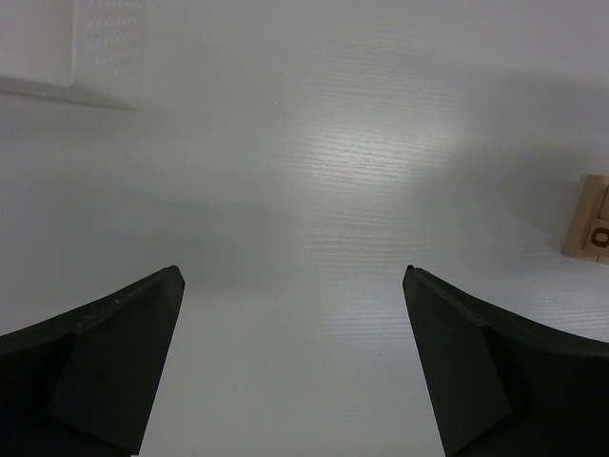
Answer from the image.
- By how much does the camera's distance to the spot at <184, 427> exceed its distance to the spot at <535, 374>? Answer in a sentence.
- Subtracting the depth of the spot at <535, 374> from that of the spot at <184, 427> gives 0.250m.
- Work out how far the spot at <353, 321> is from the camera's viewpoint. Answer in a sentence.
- The spot at <353, 321> appears at a camera distance of 0.319m.
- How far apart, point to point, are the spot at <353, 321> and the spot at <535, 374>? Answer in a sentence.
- As the crow flies, the spot at <353, 321> to the spot at <535, 374> is 0.259m.
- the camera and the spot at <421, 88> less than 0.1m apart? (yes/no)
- no
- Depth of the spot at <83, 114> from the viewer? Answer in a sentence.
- In this image, the depth of the spot at <83, 114> is roughly 0.257m.
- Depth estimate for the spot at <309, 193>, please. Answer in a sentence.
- The distance between the lens and the spot at <309, 193> is 0.291m.
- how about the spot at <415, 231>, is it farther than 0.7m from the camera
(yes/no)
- no
